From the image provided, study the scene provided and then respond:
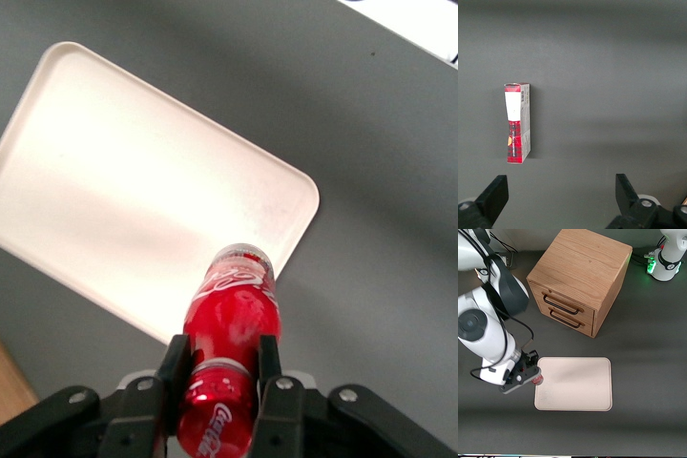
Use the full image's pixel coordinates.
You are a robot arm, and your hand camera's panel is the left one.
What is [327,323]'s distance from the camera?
46.2 centimetres

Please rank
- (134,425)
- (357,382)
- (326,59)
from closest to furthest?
1. (134,425)
2. (326,59)
3. (357,382)

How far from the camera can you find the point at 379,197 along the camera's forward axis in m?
0.447

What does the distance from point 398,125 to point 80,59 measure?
40.0 cm

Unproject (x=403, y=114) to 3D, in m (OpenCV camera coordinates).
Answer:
(0.214, -0.139, 0.439)

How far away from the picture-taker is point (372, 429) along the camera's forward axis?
0.086 meters

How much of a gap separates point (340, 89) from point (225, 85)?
14.1 cm

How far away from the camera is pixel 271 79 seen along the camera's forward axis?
44.7 centimetres

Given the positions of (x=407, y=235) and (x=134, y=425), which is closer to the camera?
(x=134, y=425)

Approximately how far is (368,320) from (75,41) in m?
0.508

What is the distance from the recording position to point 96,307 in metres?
0.480

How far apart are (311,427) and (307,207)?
1.222ft

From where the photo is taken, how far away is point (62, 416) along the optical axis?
3.91 inches

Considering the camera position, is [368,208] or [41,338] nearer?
[368,208]

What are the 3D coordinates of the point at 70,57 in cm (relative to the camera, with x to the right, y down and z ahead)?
(-19.7, -21.3, 46.1)

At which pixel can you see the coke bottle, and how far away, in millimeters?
(228, 324), 155 millimeters

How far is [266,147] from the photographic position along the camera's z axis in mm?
452

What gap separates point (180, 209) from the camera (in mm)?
463
